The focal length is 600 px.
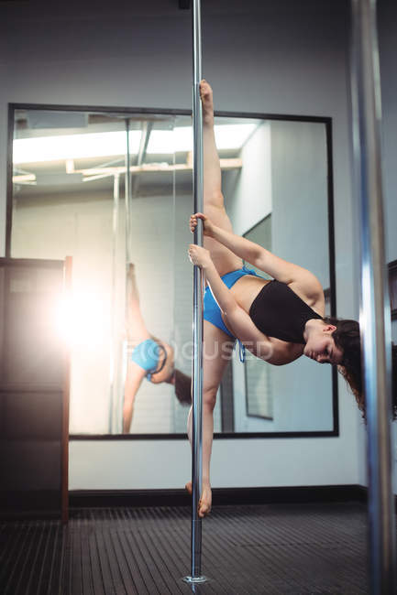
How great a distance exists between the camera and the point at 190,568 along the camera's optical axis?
2.46m

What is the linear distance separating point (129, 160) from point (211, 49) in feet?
3.39

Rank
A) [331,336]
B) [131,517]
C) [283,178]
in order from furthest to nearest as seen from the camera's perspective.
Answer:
1. [283,178]
2. [131,517]
3. [331,336]

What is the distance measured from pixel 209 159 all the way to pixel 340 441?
2311 millimetres

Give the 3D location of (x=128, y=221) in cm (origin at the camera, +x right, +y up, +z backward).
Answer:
(-47, 51, -400)

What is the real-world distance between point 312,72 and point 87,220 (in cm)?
196

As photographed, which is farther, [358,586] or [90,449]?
[90,449]

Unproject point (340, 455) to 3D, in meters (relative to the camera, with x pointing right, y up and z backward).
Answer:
(0.97, -1.08, -4.09)

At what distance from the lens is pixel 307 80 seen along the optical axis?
4.35 m

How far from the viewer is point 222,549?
2.82 m

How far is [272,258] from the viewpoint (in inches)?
97.4

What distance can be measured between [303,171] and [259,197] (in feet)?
1.32

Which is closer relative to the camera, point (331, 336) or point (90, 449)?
point (331, 336)

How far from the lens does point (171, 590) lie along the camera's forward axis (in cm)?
219

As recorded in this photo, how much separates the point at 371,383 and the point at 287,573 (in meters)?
1.90

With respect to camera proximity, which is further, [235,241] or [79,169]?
[79,169]

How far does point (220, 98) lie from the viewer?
423 centimetres

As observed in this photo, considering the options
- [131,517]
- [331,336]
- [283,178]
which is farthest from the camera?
[283,178]

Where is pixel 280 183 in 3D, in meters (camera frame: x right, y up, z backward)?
(0.57, 0.80, -4.21)

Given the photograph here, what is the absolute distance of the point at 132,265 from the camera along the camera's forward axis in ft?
13.0

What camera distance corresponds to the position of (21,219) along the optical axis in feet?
12.9

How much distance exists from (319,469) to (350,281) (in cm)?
130

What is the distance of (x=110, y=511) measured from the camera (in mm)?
3723
